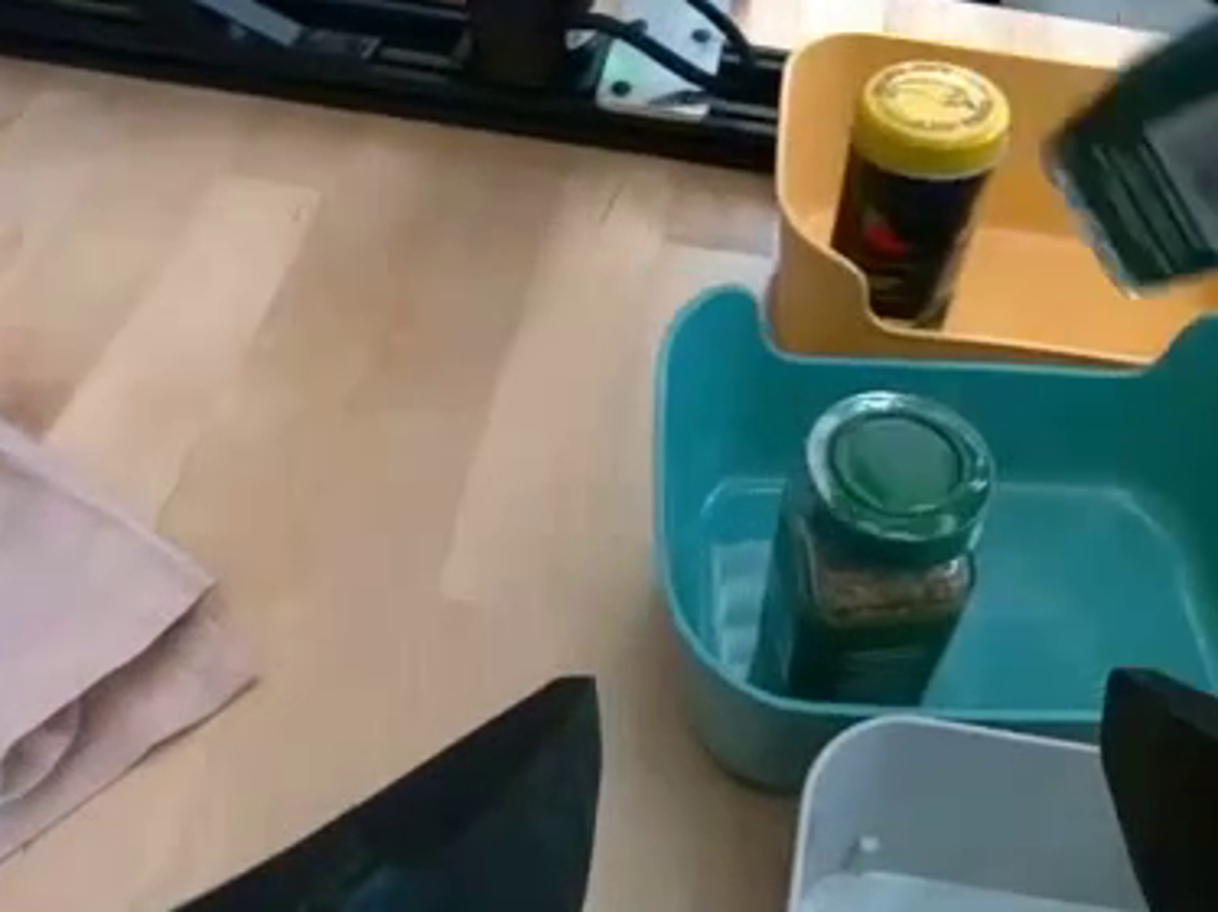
(1) If the fingers spread to 0.1 m, is the small jar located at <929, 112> too wide for them?
Solution: no
(2) Using the teal bin located at <1154, 565> as the anchor, say whether the small jar is right or left of it in the image.
Solution: left
(3) As seen in the frame, should the teal bin located at <1154, 565> be carried up or down to reach the small jar?
Solution: up
